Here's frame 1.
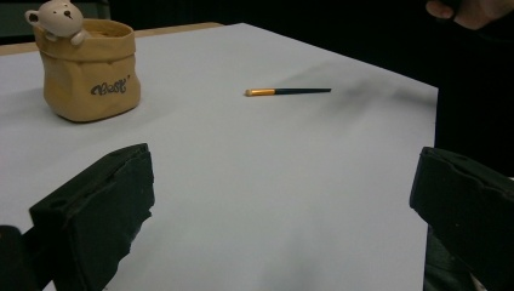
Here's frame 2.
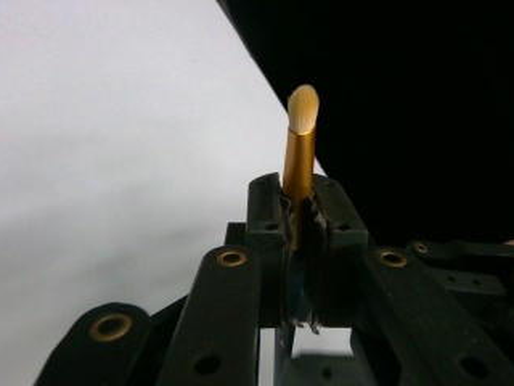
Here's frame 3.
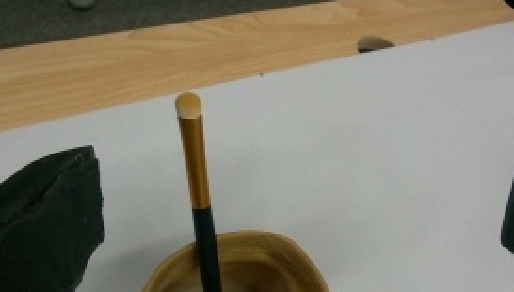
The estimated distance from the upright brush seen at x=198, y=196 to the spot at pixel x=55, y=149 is 16cm.
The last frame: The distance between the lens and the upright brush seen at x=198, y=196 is 15cm.
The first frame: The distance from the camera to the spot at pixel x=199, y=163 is 23cm.
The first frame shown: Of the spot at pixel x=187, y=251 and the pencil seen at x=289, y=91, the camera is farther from the pencil seen at x=289, y=91.
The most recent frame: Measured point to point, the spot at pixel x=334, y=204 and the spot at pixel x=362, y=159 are 5cm apart.
